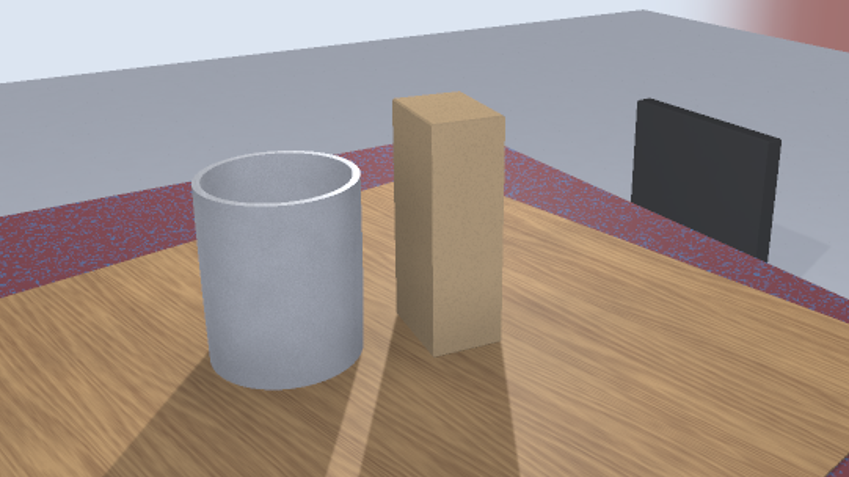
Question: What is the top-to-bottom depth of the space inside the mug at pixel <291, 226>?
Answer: Around 0.08 metres

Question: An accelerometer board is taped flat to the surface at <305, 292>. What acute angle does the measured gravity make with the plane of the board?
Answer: Around 1 deg

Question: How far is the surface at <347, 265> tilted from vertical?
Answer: Around 1 deg

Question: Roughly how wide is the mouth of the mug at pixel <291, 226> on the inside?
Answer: Around 0.07 metres

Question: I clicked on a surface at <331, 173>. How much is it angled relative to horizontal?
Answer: Around 90 deg

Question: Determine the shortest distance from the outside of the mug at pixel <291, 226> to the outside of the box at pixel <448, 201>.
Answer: Around 0.02 metres

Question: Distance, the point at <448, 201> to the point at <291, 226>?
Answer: Around 0.07 metres

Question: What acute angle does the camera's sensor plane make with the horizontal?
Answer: Around 66 deg

